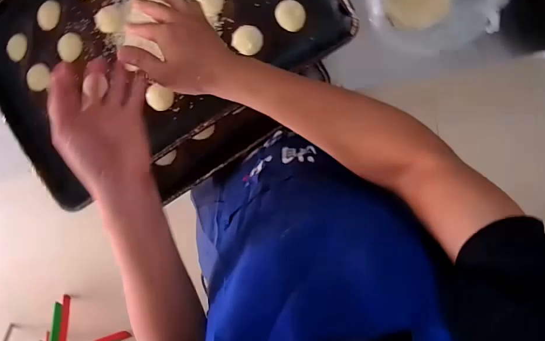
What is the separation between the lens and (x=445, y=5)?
0.581 meters

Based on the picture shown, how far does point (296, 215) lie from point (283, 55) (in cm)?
30.0

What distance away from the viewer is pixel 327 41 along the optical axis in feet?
1.829

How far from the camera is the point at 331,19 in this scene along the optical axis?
0.547m

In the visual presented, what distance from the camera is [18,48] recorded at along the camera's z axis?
50.6cm

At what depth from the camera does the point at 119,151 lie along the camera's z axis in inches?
12.76

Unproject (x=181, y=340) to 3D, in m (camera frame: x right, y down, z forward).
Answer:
(-0.100, 0.193, 0.367)

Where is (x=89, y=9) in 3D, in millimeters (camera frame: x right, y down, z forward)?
(-309, -270, 514)

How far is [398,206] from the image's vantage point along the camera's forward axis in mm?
367

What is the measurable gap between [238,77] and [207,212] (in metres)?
0.268

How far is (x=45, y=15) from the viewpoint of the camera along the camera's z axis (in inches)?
19.60

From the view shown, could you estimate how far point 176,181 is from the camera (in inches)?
25.95

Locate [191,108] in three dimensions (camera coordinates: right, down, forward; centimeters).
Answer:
(-13.3, -10.1, 58.1)

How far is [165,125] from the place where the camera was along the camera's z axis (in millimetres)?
581
